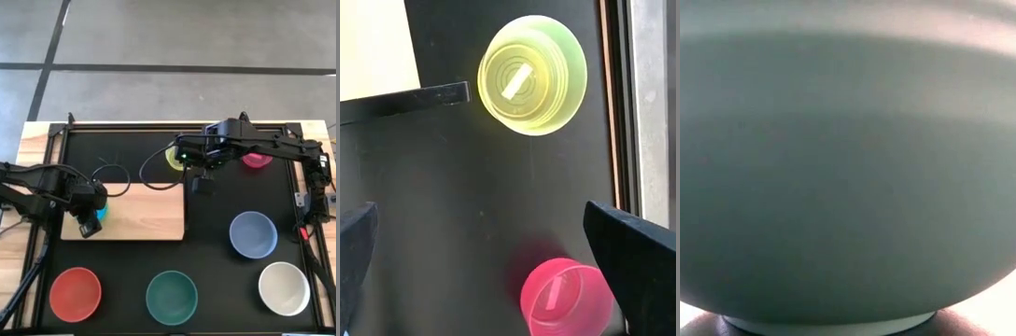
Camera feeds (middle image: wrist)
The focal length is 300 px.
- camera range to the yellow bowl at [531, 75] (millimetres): 355
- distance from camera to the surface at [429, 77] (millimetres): 308
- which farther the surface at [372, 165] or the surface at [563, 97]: surface at [563, 97]
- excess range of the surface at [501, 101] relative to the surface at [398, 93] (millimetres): 197
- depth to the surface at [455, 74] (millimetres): 320
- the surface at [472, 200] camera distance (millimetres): 348
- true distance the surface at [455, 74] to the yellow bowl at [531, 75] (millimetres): 89
